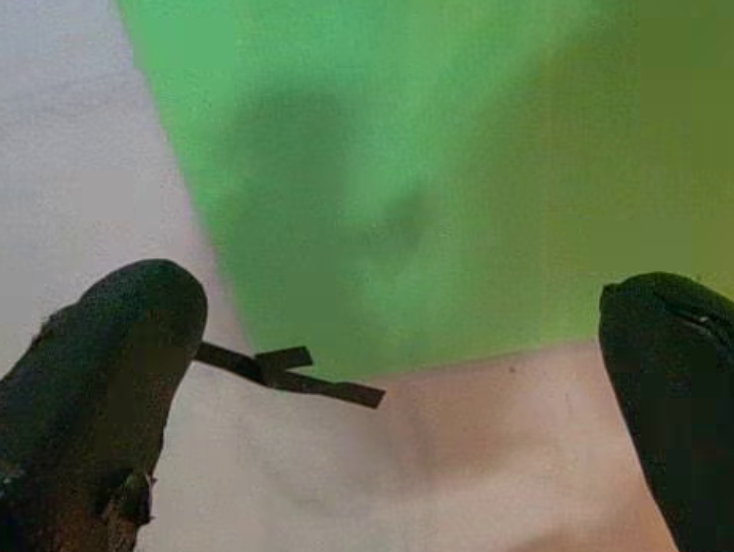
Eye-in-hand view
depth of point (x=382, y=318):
340 mm.
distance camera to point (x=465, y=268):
322 mm.
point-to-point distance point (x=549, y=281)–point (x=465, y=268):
45 mm.
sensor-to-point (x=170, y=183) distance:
281 mm.
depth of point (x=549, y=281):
332 mm.
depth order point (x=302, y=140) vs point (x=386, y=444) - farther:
Point (x=386, y=444).
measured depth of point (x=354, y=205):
294 mm.
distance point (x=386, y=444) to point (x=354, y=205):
181 mm.
